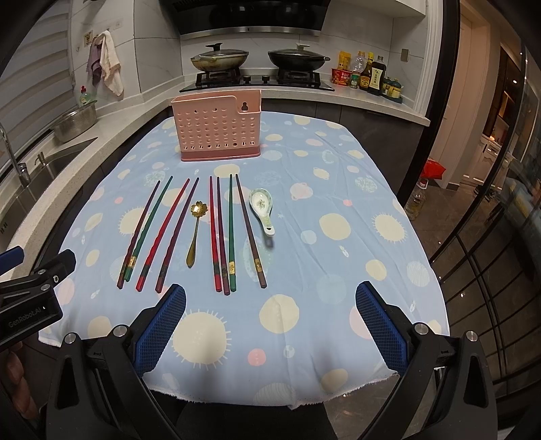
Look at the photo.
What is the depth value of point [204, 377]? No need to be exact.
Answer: Estimated at 17 centimeters.
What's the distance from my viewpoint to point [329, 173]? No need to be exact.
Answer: Depth: 42 centimeters.
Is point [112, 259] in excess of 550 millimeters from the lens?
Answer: No
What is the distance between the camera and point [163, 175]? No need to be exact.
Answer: Roughly 39 centimeters.
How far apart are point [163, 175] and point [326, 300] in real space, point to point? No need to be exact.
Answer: Just about 39 centimeters.
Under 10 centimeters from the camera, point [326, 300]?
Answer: No
